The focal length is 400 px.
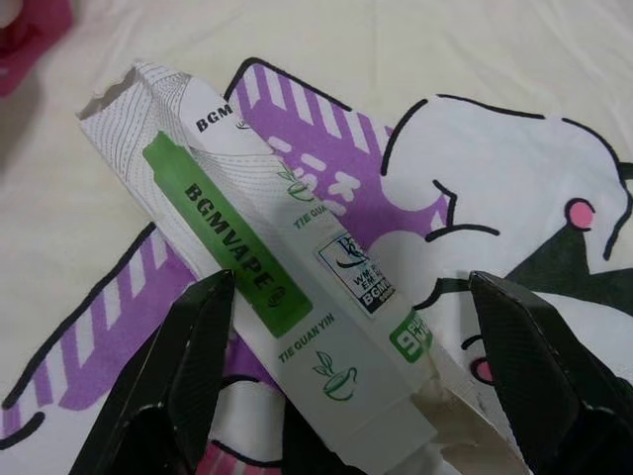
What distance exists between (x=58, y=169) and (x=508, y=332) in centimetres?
13.0

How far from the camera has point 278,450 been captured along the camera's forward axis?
101 mm

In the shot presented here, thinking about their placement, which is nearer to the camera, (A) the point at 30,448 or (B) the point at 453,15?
(A) the point at 30,448

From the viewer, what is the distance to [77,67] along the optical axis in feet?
0.428

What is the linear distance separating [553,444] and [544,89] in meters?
0.117

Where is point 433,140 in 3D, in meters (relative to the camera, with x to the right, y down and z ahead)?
(0.037, -0.030, 0.128)

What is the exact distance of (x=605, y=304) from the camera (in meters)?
0.114

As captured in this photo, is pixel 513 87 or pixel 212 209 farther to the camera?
pixel 513 87

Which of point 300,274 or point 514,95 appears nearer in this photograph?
point 300,274

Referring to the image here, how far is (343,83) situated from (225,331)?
0.088 m

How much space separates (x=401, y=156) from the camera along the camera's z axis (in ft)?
0.414

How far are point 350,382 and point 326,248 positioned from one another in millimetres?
34

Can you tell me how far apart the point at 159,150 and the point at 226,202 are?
0.028 metres

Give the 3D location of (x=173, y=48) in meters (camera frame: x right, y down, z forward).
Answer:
(-0.049, -0.063, 0.134)

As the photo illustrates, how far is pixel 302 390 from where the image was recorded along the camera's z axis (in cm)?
9.8

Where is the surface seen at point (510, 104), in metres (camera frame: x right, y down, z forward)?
(0.065, -0.044, 0.135)

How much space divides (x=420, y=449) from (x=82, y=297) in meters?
0.098

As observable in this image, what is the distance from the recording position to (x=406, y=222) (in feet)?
0.398

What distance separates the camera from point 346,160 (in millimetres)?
126

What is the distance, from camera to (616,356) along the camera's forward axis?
0.358 feet

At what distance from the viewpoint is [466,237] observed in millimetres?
118
